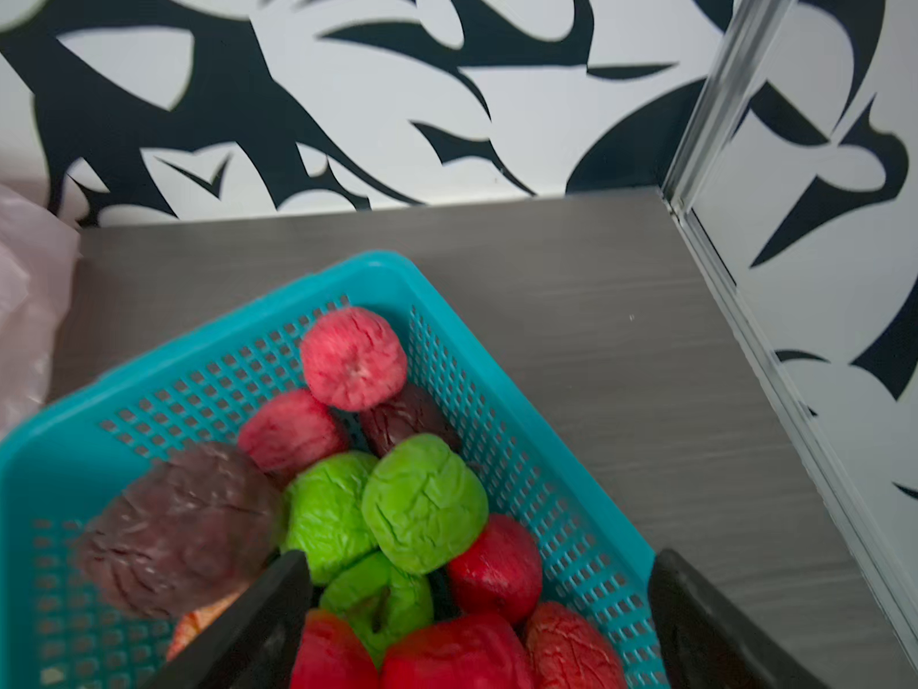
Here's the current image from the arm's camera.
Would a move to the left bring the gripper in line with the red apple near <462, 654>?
yes
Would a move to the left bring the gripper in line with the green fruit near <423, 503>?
yes
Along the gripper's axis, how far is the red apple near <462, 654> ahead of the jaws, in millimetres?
33 millimetres
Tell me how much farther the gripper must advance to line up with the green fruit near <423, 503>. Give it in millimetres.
80 millimetres
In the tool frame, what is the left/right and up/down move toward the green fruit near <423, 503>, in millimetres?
36 millimetres left, 67 millimetres down
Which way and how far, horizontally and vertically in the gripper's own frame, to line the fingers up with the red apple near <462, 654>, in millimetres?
14 millimetres left, 101 millimetres down
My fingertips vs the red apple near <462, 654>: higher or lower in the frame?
higher
